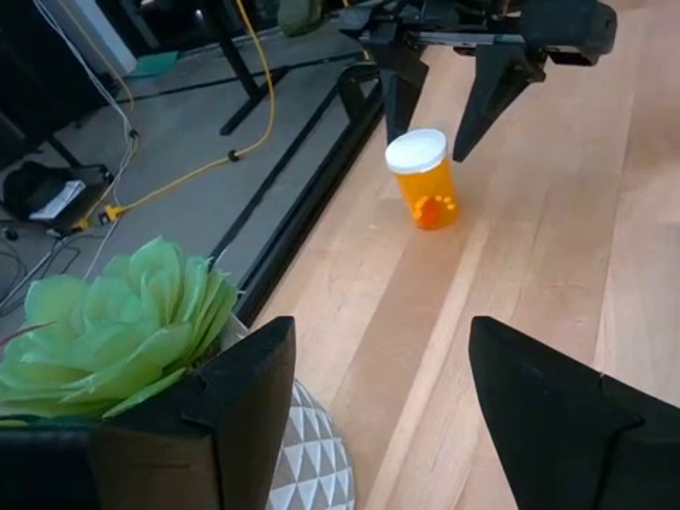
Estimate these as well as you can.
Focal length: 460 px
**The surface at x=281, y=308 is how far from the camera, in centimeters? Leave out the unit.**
37

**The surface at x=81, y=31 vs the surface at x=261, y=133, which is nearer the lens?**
surface at x=261, y=133

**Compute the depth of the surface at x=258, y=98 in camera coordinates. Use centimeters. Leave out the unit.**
325

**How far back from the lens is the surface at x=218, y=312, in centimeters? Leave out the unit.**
17

